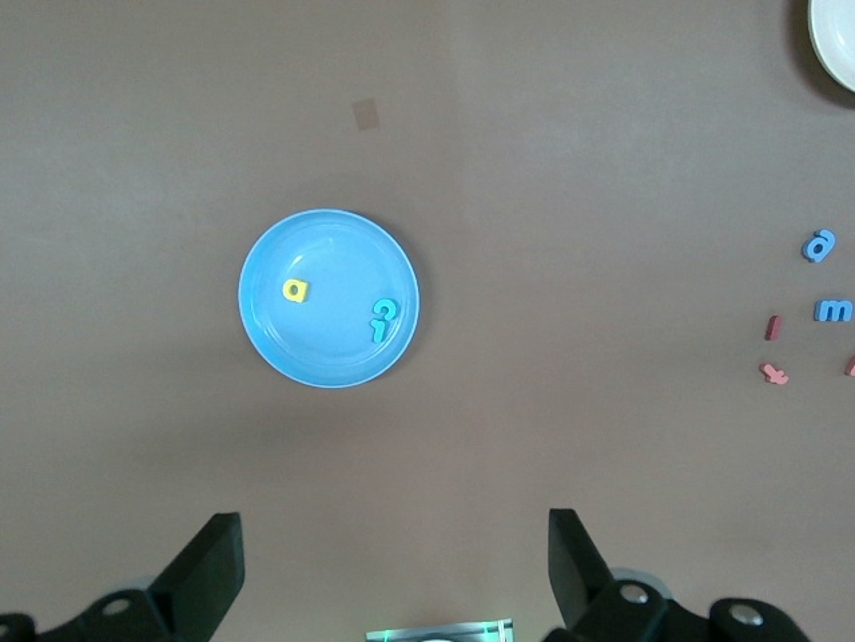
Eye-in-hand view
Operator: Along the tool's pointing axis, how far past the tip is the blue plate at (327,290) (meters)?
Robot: 0.424 m
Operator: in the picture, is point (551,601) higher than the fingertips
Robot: no
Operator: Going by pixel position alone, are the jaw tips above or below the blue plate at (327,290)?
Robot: below
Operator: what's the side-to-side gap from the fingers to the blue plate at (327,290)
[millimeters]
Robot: 107 mm to the left
